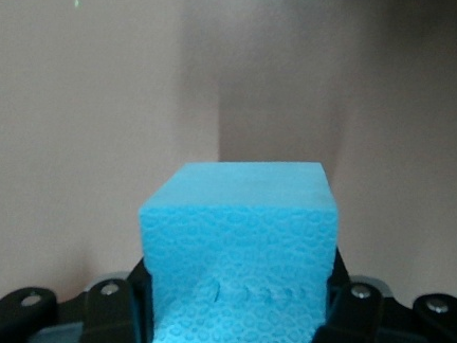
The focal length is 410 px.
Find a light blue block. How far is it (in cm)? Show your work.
Pixel: (239, 236)
Edge pixels: (145, 262), (332, 262)
Apparent size = 332 - 145 = 187 px
Actual size ≈ 5.8 cm
Distance from the camera = focal length × actual size / apparent size = 410 × 5.8 / 187 = 12.7 cm
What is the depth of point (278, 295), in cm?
12.2
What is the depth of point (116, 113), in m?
0.224
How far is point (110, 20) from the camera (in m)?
0.219
